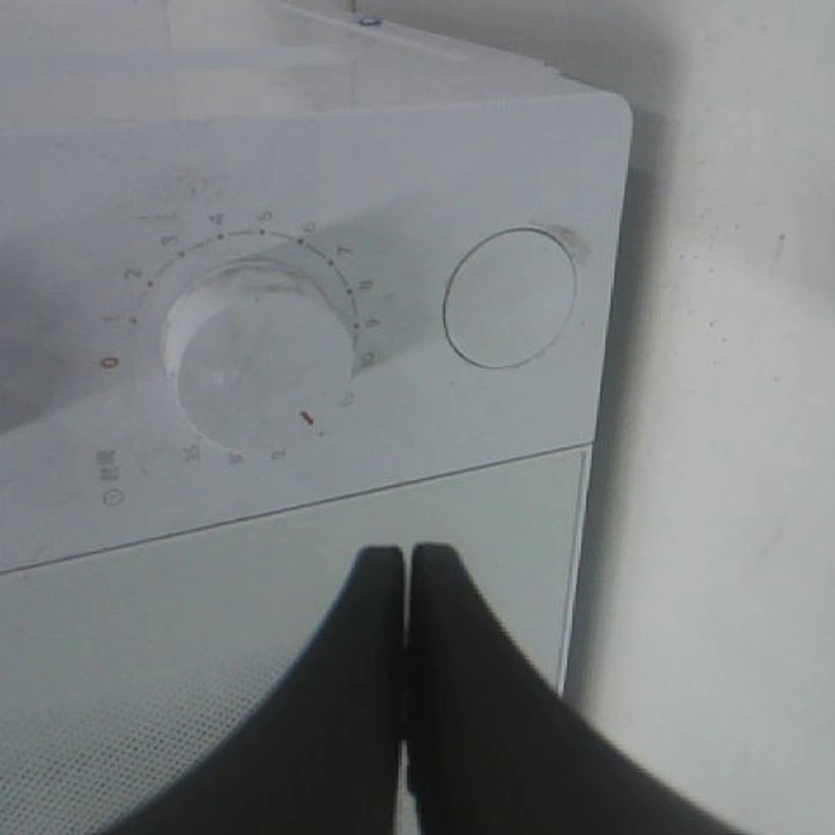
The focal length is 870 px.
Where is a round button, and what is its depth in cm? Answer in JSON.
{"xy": [512, 287], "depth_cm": 20.4}
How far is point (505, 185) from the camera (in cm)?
19.3
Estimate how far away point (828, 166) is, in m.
0.171
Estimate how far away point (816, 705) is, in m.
0.195
